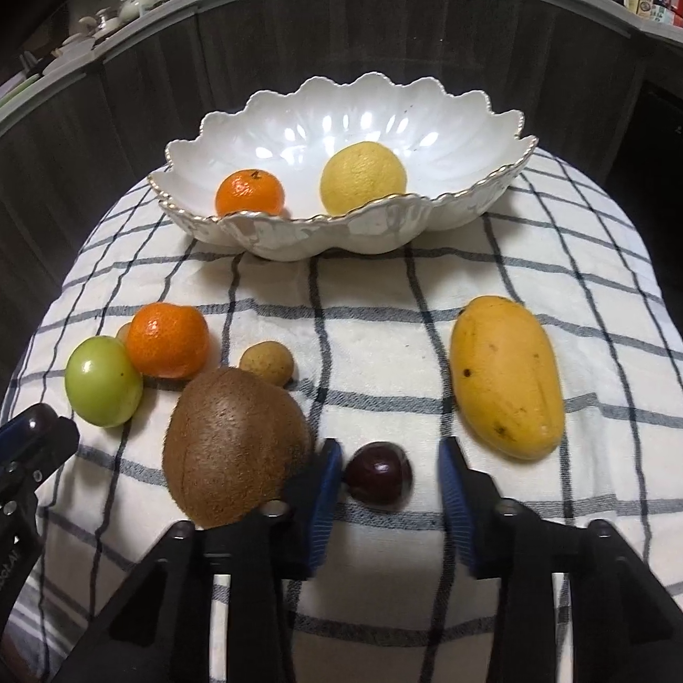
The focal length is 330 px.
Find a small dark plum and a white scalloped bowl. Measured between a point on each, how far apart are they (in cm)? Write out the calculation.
Small dark plum: pixel (379, 474), depth ≈ 11.1 cm
White scalloped bowl: pixel (437, 210), depth ≈ 14.2 cm
Offset in the image plane ≈ 11.5 cm
Depth offset = 14.2 - 11.1 = 3.1 cm
Straight-line distance = √(offset in the image plane² + depth offset²) = √(11.5² + 3.1²) = 11.9 cm
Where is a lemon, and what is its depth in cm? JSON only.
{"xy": [363, 177], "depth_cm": 16.0}
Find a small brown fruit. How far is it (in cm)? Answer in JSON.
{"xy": [267, 363], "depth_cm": 13.6}
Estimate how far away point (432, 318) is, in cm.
17.5
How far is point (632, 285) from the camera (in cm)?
19.7
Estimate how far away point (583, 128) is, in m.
0.506
